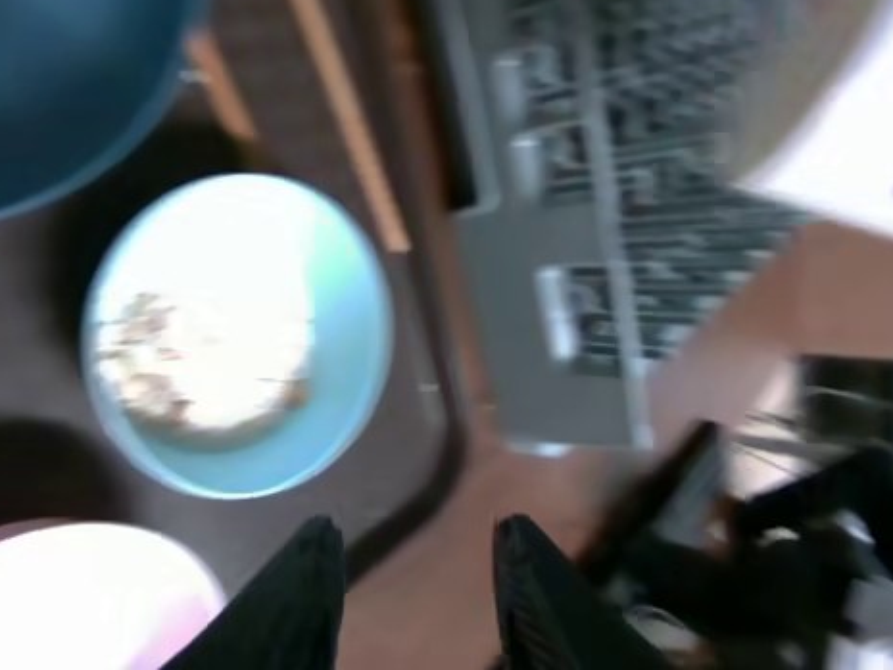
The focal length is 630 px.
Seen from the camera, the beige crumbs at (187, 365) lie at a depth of 10 in.
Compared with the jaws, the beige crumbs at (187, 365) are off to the left.
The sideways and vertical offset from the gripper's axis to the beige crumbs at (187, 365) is 3 in to the left and 2 in down.
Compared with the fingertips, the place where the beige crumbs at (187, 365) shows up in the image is higher.
